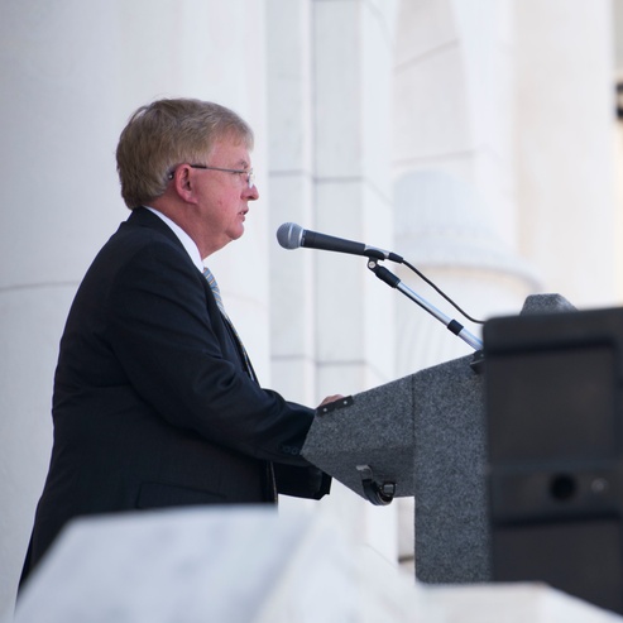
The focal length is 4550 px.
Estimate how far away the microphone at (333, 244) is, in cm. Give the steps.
Opposite edges: (277, 241), (402, 257)
Real size across the line of sight ≈ 33.3 cm
Apparent size = √((402 − 277)² + (257 − 241)²) = 126 px
Depth = focal length × real size / apparent size = 4550 × 33.3 / 126 = 1202.5 cm
